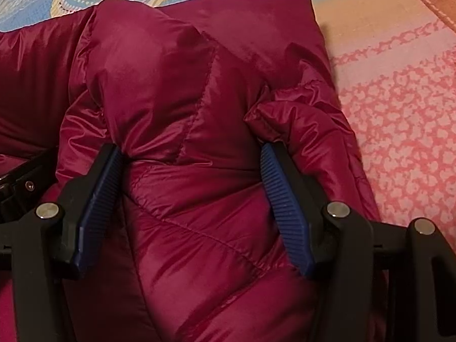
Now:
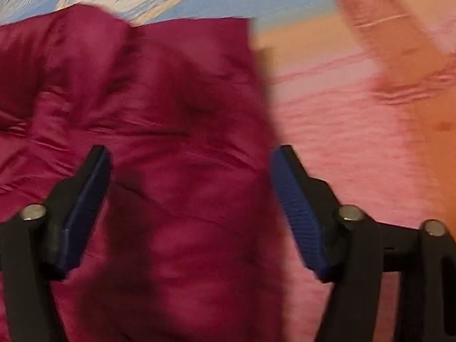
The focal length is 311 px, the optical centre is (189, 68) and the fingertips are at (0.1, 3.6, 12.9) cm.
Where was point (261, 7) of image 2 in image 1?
out of view
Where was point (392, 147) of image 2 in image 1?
out of view
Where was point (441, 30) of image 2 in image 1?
out of view
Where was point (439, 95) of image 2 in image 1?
out of view
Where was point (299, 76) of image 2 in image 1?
[367, 53]
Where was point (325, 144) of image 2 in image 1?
[417, 135]
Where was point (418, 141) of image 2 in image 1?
out of view
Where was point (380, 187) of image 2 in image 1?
out of view
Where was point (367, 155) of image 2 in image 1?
out of view
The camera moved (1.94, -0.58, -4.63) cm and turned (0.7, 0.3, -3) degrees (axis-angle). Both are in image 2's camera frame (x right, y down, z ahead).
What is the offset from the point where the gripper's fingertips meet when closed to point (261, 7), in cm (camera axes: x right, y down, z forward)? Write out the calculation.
Match in image 1: out of view, so can't triangulate
Estimated depth ≈ 24.3 cm
Right of the camera ≈ 5.8 cm
Down from the camera ≈ -4.9 cm
Offset = (right, down, depth) - fingertips = (5.8, -4.9, 24.3) - (0.1, 3.6, 12.9) = (5.7, -8.5, 11.4) cm
If I closed now, would that point be between the fingertips? no
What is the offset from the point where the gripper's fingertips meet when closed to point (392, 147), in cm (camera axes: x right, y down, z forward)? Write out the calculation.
Match in image 1: out of view, so can't triangulate
Estimated depth ≈ 12.0 cm
Right of the camera ≈ 9.5 cm
Down from the camera ≈ 3.7 cm
Offset = (right, down, depth) - fingertips = (9.5, 3.7, 12.0) - (0.1, 3.6, 12.9) = (9.4, 0.1, -0.9) cm
If I closed now, would that point be between the fingertips? no
